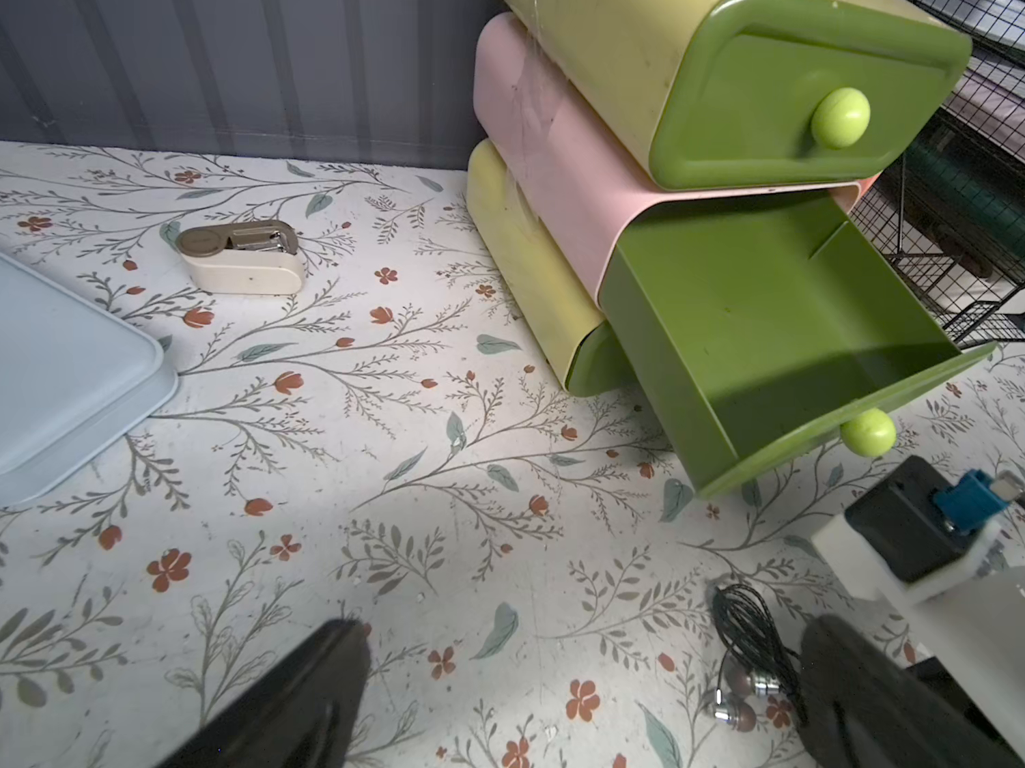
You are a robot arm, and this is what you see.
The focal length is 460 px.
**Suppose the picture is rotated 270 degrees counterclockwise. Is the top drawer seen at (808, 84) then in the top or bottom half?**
bottom

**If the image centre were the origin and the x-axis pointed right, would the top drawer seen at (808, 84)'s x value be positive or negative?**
positive

